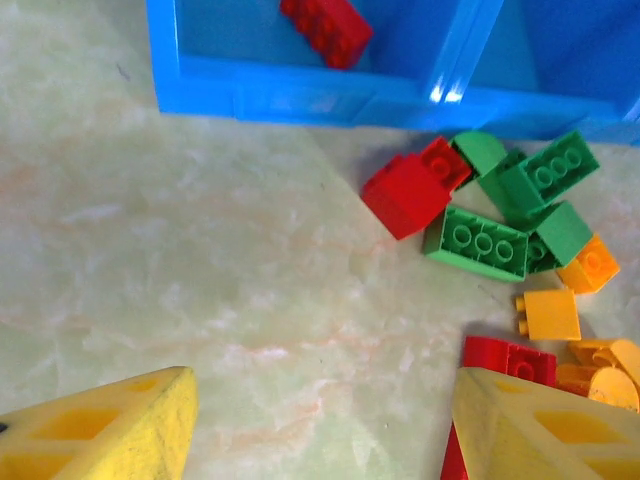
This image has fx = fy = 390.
* **finger alignment to the blue tray at column 280, row 95:** left 2 centimeters, up 4 centimeters
* **side offset from the jaws to the green bricks at column 477, row 242:** right 10 centimeters
* **forward reach from the jaw tips to the blue tray at column 280, row 95:** 15 centimeters
